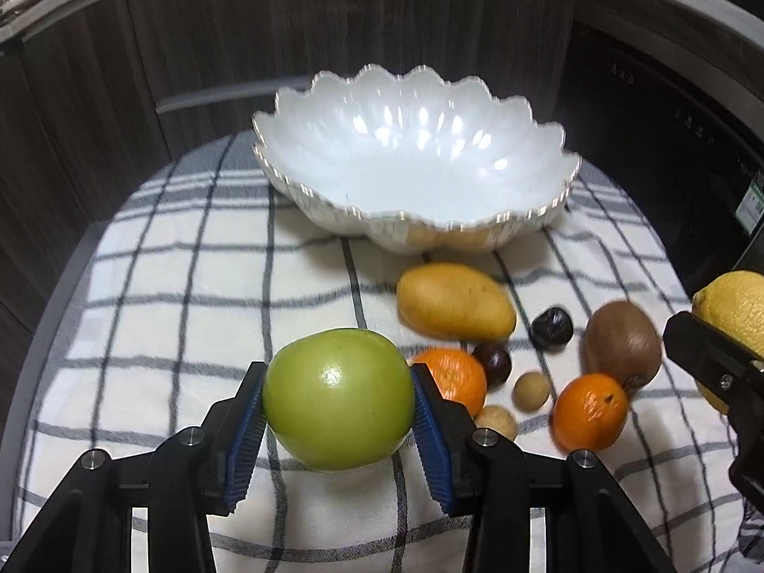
### Does the green apple fit in 3 in of space side to side? Return a boolean.
True

### What is the direct line distance between the mango near [456, 301] and the white scalloped bowl near [416, 163] (inches)? No need to be exact. Number only.
7

### please estimate depth for the kiwi
Give it in inches. No need to be exact. Number only.
6

### how far away is the mango from the camera in this shot
Give it in inches. No need to be exact. Number only.
8

